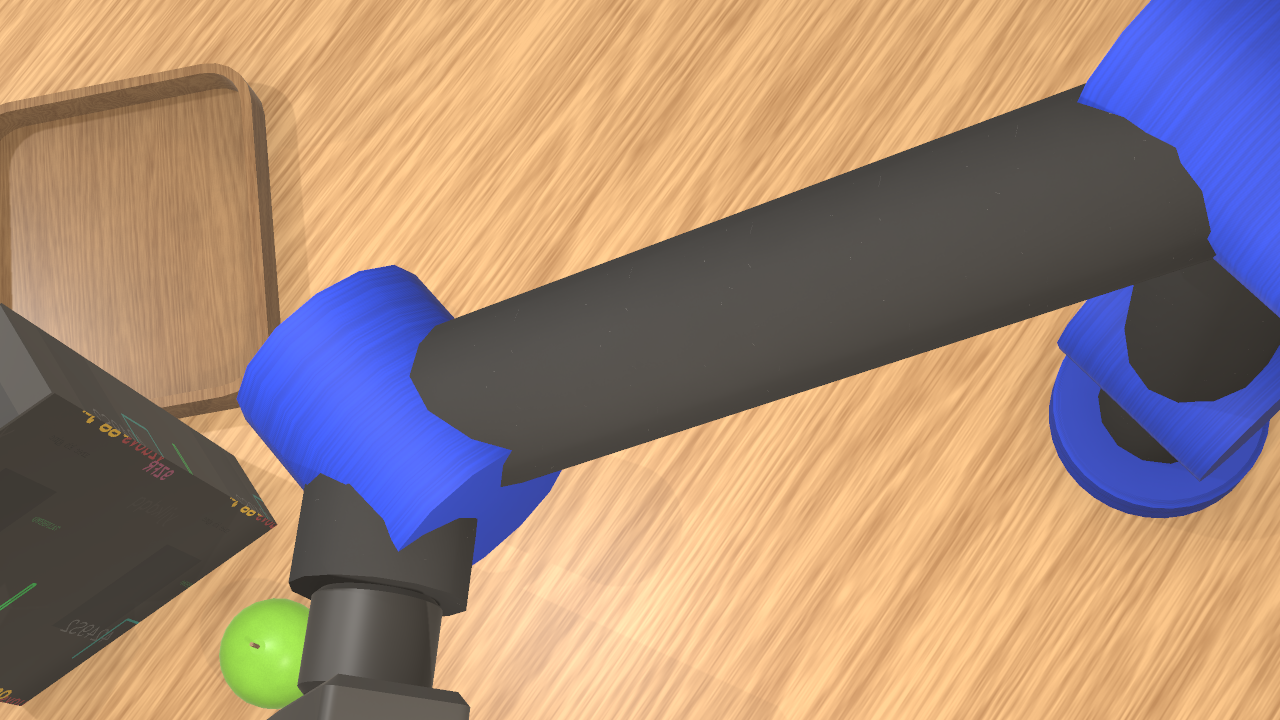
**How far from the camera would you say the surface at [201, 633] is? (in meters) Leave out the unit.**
1.054

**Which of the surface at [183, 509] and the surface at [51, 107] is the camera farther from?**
surface at [51, 107]

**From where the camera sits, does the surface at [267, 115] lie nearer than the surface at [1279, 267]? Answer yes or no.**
No

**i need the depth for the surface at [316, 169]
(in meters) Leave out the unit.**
1.140

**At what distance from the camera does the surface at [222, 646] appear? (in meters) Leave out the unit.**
0.998

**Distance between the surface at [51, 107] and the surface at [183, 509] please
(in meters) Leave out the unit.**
0.354

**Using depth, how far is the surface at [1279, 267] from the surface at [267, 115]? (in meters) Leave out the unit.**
0.787

